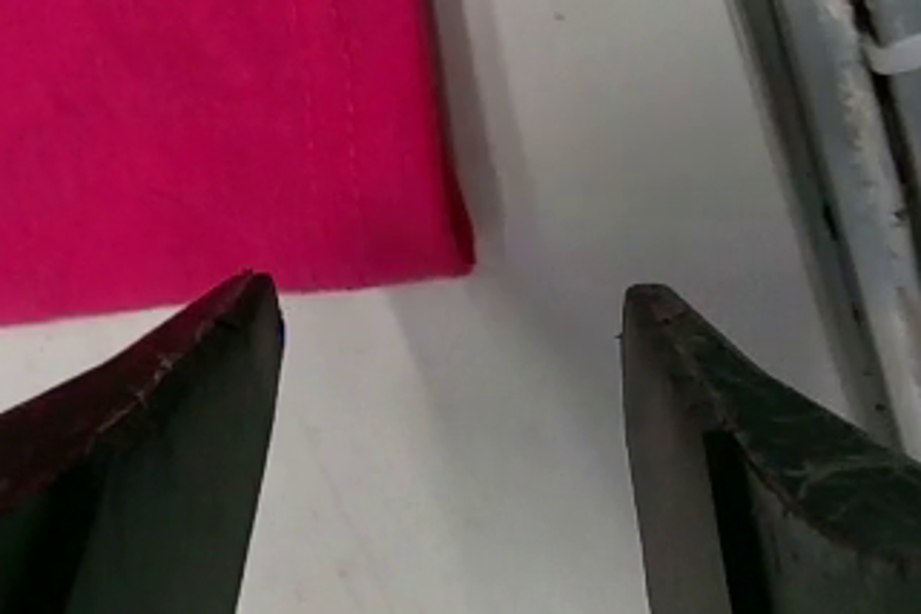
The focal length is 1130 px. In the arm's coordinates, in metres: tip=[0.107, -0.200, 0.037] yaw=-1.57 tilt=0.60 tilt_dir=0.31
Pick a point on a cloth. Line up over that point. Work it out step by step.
Cloth: at (7, 7)
Spot straight below the gripper: (487, 239)
Error right in the image ≈ -0.077 m
Error up in the image ≈ 0.034 m
Image right, in the arm's axes = (cos(yaw), sin(yaw)) = (cos(-1.57), sin(-1.57)) = (0.001, -1.000)
Image up, in the arm's axes = (-sin(yaw), cos(yaw)) = (1.000, 0.001)
Move = error right * image right + error up * image up = -0.077 * (0.001, -1.000) + 0.034 * (1.000, 0.001) = (0.034, 0.077) m
Target = tip + move = (0.107, -0.200) + (0.034, 0.077) = (0.141, -0.123) m
Length of the move = sqrt(0.034^2 + 0.077^2) = 0.084 m
Lined up to begin with (within 0.02 m)? 0.084 >= 0.02, so no
